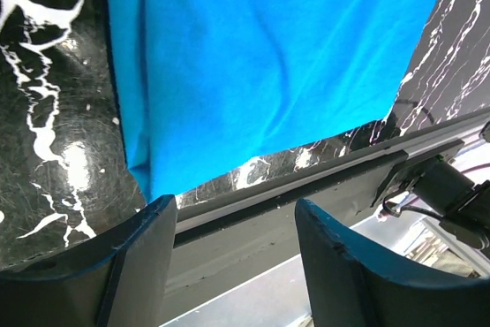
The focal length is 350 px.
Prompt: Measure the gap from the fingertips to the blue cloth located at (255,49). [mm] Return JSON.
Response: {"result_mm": 70}

